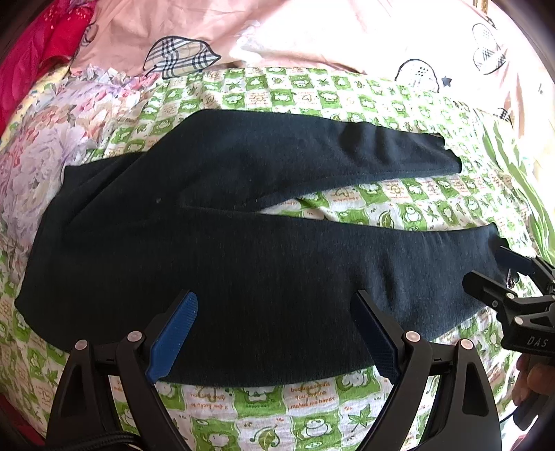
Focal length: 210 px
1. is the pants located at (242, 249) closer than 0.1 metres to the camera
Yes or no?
no
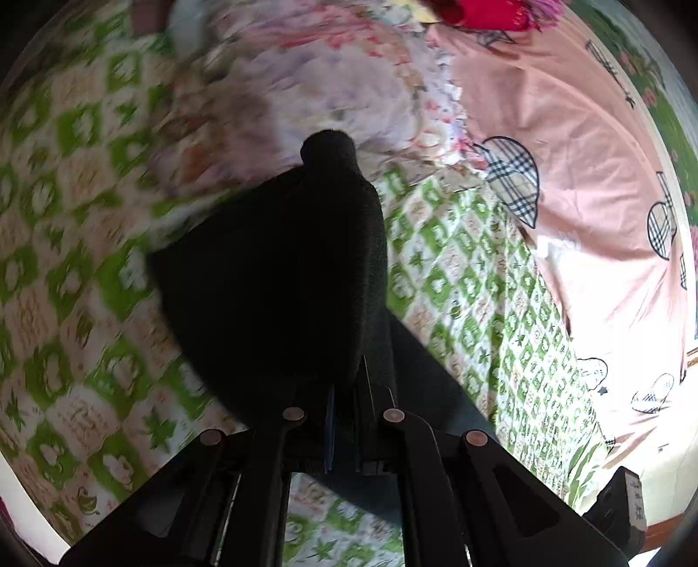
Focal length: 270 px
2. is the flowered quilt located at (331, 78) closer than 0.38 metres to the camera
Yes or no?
yes
